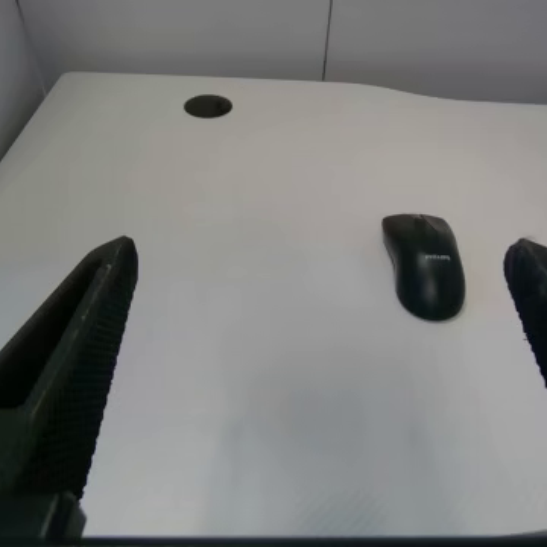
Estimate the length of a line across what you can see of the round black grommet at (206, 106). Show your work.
True size: about 5.7 cm
Opposite edges: (184, 106), (231, 106)
Apparent size = 231 - 184 = 47 px
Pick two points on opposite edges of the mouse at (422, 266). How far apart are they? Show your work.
True size: about 5.1 cm
Opposite edges: (396, 273), (459, 257)
Apparent size = sqrt((459 - 396)^2 + (273 - 257)^2) = 65 px
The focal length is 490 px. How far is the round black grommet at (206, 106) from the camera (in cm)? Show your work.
Depth = focal length * true size / apparent size = 490 * 5.7 / 47 = 59.4 cm
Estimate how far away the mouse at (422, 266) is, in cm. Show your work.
Depth = focal length * true size / apparent size = 490 * 5.1 / 65 = 38.4 cm
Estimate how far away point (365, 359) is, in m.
0.35
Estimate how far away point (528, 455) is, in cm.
31.0
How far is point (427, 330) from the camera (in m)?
0.38
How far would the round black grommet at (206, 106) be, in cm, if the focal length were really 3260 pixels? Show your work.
Depth = focal length * true size / apparent size = 3260 * 5.7 / 47 = 395.4 cm
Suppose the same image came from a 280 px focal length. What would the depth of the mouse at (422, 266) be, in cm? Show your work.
Depth = focal length * true size / apparent size = 280 * 5.1 / 65 = 22.0 cm
